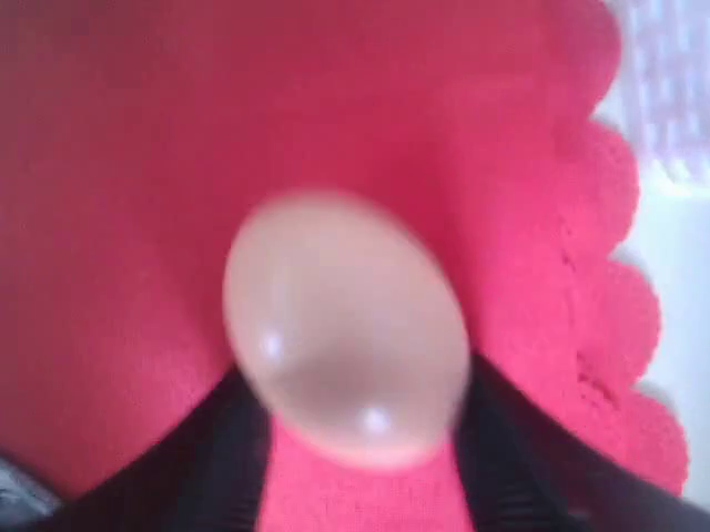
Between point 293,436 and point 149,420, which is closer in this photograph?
point 149,420

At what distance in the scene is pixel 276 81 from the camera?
118 millimetres

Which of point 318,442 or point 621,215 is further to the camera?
point 621,215

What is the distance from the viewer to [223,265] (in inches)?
4.72

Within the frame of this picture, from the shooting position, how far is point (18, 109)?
11.3 centimetres

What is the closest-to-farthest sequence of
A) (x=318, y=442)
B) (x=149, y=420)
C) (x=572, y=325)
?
(x=149, y=420) < (x=318, y=442) < (x=572, y=325)

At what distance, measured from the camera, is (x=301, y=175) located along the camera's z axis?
0.120m

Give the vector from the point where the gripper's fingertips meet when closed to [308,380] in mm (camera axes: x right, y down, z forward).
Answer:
(-10, -7, -12)

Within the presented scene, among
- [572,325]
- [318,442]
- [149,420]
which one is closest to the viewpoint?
[149,420]

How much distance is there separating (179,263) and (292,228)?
0.087 ft

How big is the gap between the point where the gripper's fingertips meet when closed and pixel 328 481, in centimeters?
2.2

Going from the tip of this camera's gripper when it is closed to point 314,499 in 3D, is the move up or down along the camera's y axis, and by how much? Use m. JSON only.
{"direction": "down", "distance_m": 0.024}

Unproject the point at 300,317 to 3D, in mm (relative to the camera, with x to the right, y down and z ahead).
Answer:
(-11, 15, 109)

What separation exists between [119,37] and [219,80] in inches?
0.85

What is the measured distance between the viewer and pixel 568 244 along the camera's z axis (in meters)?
0.132

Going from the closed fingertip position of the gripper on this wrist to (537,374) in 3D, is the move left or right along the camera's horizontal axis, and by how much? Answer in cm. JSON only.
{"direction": "right", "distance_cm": 3.4}

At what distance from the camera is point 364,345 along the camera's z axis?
108mm

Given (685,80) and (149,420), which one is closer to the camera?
(149,420)

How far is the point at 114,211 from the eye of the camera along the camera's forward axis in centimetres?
11.7

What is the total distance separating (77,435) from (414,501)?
3.00 inches

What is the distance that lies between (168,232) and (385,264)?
0.047m

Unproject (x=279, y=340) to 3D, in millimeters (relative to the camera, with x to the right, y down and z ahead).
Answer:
(-15, 19, 110)

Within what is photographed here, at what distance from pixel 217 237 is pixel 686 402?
4.94 inches

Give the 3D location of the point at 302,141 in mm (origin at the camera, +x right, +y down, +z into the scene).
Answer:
(-11, -22, 120)

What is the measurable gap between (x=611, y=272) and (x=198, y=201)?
100 mm

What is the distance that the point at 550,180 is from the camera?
129mm

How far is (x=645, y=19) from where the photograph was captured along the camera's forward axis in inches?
4.85
